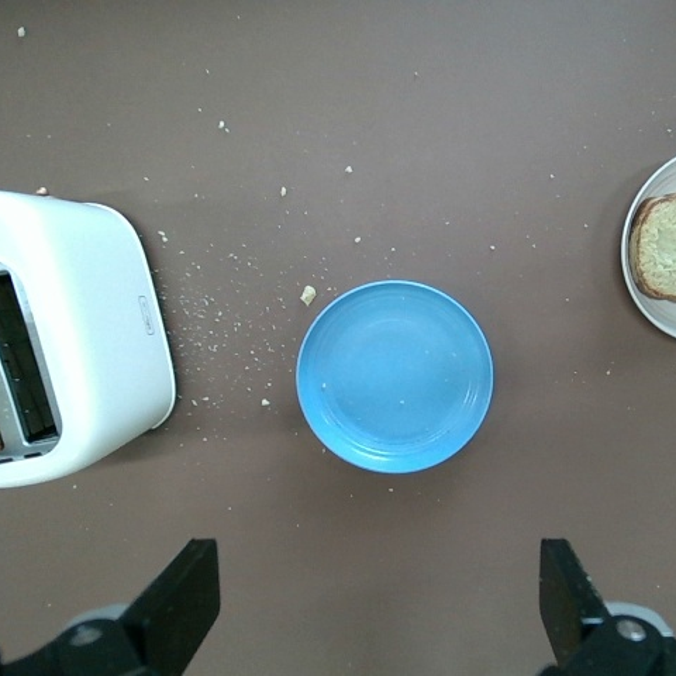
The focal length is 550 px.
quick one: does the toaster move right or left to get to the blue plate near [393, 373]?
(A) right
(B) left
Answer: A
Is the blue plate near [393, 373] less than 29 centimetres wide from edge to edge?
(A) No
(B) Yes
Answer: B
